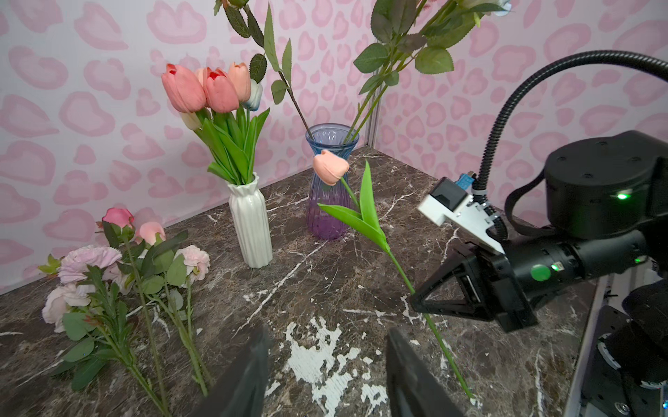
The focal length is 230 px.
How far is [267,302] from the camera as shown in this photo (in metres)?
0.422

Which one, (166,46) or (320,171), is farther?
(166,46)

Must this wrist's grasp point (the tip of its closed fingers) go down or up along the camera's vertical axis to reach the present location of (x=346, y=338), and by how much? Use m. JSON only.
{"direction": "down", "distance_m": 0.148}

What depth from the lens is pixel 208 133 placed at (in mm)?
290

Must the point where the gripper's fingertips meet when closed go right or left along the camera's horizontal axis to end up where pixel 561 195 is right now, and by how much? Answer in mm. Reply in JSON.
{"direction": "right", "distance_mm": 192}

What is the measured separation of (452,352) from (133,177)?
0.692 meters

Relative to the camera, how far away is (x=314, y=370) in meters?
0.343

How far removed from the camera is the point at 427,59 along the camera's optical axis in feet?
1.013

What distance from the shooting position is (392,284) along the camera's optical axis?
45.6 cm

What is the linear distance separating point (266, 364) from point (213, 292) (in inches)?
16.08

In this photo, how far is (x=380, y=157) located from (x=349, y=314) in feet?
1.923

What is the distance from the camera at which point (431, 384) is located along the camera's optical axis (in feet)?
0.214

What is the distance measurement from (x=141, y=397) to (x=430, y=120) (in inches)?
35.81

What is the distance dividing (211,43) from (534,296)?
66.3 cm

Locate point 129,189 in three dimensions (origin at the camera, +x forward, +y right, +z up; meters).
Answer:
(0.516, -0.434, 0.037)

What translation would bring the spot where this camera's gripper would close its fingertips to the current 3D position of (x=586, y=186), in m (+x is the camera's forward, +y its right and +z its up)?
(0.079, 0.194, 0.065)

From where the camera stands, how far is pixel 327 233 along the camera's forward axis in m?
0.525

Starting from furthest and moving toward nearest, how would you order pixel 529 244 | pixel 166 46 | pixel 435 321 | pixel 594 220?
pixel 166 46, pixel 435 321, pixel 529 244, pixel 594 220

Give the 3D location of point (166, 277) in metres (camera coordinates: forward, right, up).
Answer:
(0.403, -0.275, -0.112)

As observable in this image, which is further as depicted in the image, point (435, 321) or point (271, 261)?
point (271, 261)

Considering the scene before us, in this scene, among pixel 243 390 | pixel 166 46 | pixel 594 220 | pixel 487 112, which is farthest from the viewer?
pixel 487 112

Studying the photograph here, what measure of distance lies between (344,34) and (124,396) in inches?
34.56

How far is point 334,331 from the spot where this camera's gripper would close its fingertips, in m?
0.324

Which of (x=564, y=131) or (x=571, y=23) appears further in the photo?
(x=564, y=131)

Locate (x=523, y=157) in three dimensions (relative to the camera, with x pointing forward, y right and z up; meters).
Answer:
(0.623, 0.527, 0.126)

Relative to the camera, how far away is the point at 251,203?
0.386 metres

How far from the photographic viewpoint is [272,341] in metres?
0.372
